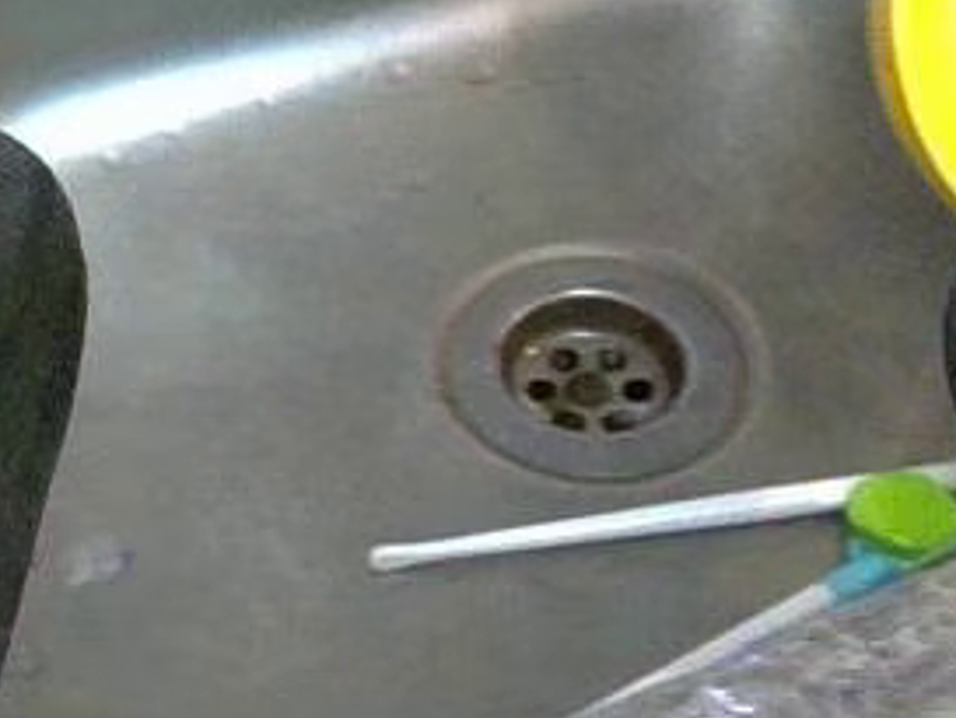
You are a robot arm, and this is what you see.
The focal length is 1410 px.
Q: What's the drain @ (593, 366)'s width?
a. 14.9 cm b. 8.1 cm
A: b
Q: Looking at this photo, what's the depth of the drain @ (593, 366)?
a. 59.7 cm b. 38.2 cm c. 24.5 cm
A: b
